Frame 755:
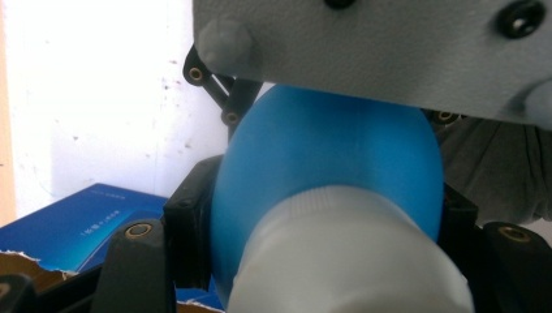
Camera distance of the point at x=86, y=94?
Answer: It's about 0.359 m away.
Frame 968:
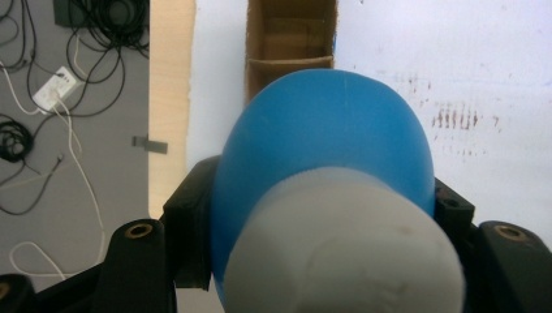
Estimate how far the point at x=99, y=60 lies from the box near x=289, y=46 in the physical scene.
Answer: Straight line: 1.071 m.
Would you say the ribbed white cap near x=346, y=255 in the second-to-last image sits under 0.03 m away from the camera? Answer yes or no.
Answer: No
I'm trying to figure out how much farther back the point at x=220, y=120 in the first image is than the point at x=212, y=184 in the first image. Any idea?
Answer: It's 0.261 m deeper.
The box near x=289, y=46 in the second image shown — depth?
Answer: Somewhere near 0.470 m.
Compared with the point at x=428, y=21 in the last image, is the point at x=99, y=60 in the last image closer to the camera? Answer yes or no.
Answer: No
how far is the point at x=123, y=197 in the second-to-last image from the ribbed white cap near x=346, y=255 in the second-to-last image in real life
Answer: 0.381 m or so.
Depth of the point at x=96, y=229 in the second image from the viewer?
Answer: Close to 1.291 m.
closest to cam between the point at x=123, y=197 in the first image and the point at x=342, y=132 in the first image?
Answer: Closer: the point at x=342, y=132 in the first image
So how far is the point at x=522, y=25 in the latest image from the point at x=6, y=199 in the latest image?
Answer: It comes to 1.914 m.
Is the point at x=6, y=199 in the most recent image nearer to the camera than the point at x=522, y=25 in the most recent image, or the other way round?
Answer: The point at x=522, y=25 in the most recent image is in front.
